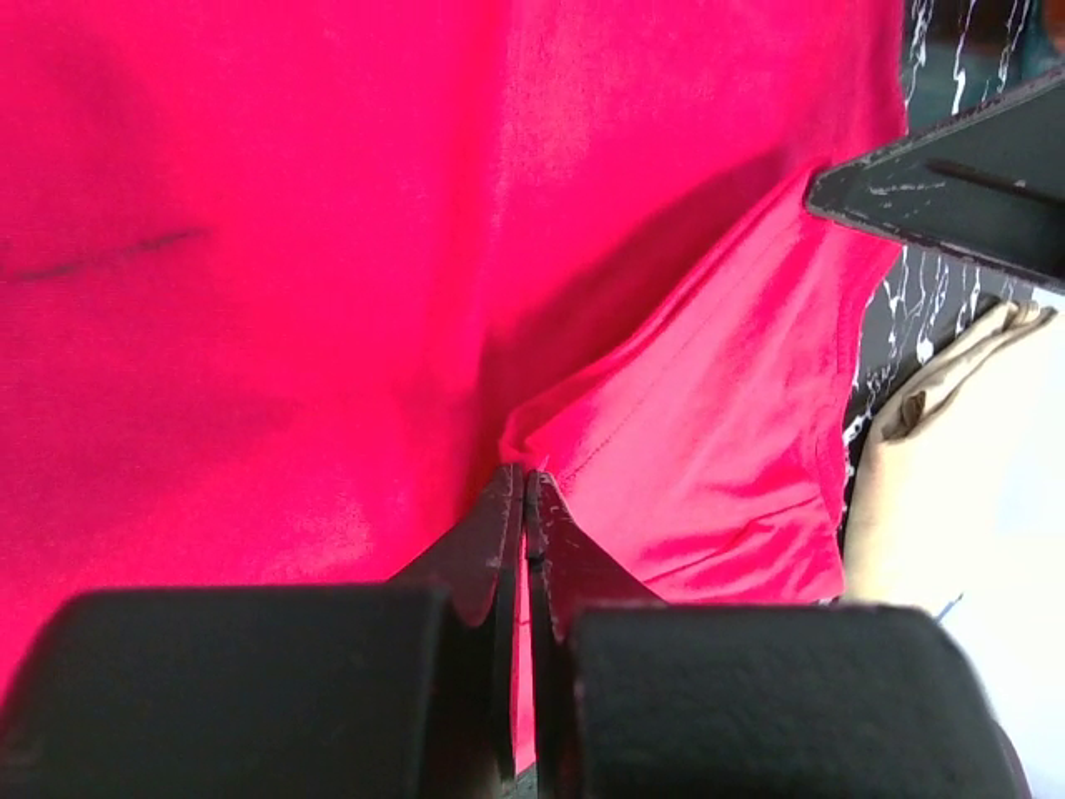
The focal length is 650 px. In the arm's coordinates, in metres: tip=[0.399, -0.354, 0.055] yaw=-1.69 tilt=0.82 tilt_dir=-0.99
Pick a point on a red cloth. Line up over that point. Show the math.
Red cloth: at (338, 253)
Where the gripper would land: (438, 435)
Offset right in the image ≈ -0.023 m
Offset up in the image ≈ 0.051 m
Image right, in the arm's axes = (cos(yaw), sin(yaw)) = (cos(-1.69), sin(-1.69)) = (-0.119, -0.993)
Image up, in the arm's axes = (-sin(yaw), cos(yaw)) = (0.993, -0.119)
Move = offset right · image right + offset up · image up = -0.023 · (-0.119, -0.993) + 0.051 · (0.993, -0.119) = (0.053, 0.017) m
New position = tip + move = (0.399, -0.354) + (0.053, 0.017) = (0.452, -0.337) m
Distance to move = √(0.053² + 0.017²) = 0.056 m
Lined up already (within 0.02 m)? 0.056 ≥ 0.02, so no
